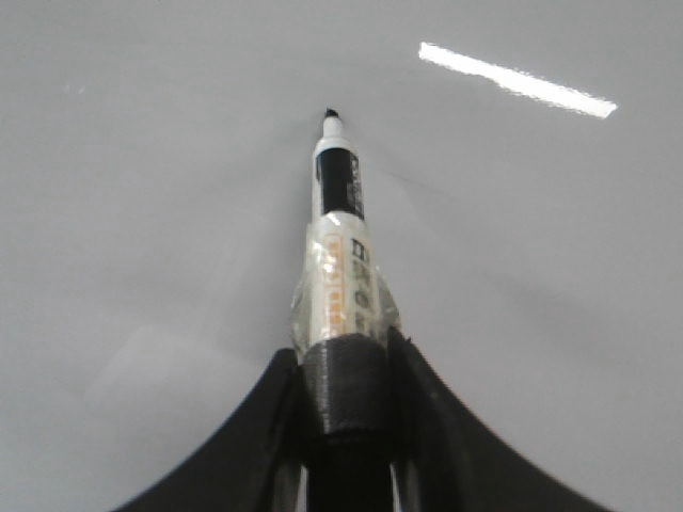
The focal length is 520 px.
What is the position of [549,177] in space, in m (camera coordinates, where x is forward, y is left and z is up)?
(0.181, -0.072, 0.023)

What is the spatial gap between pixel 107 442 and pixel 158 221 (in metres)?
0.105

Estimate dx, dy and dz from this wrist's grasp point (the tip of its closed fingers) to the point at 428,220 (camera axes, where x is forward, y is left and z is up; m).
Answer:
(0.072, -0.029, 0.040)

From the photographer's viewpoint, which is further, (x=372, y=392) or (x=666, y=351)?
(x=666, y=351)

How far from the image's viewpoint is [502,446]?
0.076 m

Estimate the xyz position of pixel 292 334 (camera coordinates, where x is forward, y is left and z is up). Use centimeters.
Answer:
(12.0, 1.0, -2.1)

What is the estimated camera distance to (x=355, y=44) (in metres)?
0.189

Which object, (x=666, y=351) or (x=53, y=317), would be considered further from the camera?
(x=53, y=317)

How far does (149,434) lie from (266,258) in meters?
0.097

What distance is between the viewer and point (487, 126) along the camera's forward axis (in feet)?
0.604

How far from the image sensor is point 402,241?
0.618 feet

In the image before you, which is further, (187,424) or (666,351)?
(187,424)

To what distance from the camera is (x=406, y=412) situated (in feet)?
0.278

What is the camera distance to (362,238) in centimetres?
13.0

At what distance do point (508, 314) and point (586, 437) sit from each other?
0.182 feet

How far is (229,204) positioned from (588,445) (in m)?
0.160

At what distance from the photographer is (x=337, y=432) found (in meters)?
0.094

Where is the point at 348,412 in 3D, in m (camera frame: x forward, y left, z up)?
(0.095, -0.002, -0.030)

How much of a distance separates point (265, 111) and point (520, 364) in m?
0.131

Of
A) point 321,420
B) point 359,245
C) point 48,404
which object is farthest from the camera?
point 48,404

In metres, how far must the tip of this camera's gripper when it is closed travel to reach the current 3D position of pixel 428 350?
0.084

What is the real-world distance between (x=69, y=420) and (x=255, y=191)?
13.4 centimetres

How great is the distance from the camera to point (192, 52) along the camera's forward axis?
0.194m

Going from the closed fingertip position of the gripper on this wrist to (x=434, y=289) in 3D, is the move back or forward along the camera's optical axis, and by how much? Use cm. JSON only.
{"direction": "forward", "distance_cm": 7.2}

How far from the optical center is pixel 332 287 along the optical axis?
11.8cm

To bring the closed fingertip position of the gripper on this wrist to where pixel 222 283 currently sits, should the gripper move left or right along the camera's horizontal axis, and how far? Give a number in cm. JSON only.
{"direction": "left", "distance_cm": 4.8}

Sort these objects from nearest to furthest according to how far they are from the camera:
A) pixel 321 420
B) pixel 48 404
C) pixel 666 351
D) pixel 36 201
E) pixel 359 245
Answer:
1. pixel 321 420
2. pixel 359 245
3. pixel 666 351
4. pixel 36 201
5. pixel 48 404
